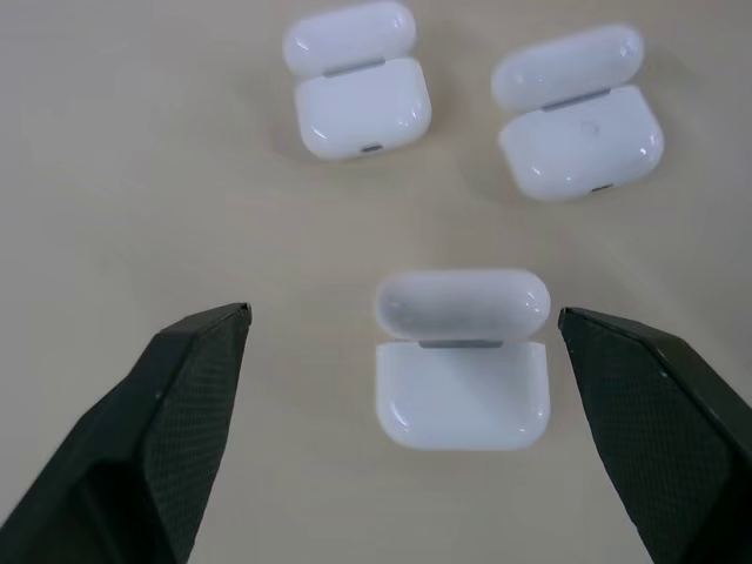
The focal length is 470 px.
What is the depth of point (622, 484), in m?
0.08
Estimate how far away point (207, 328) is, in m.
0.08
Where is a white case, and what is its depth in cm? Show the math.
Position in the image: (593, 135)
Endpoints: (501, 131), (644, 99)
Span in the image = √((644 - 501)² + (131 - 99)²) = 147 px
Real span ≈ 4.7 cm
Distance from the camera = focal length × real span / span in the image = 470 × 4.7 / 147 = 15.0 cm
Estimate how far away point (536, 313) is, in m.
0.12
